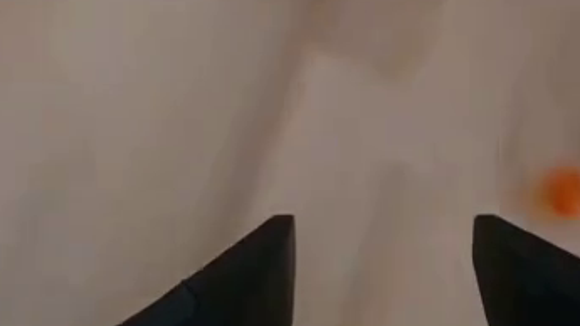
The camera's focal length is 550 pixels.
| distant one of pixel (500, 37), pixel (106, 259) | Pixel (500, 37) |
| the trinket at pixel (567, 190) → pixel (106, 259) length | 8 inches |
| measured distance pixel (545, 249) to pixel (426, 5) | 7 inches |
| pixel (350, 46) ↔ pixel (68, 79) distance | 4 inches |
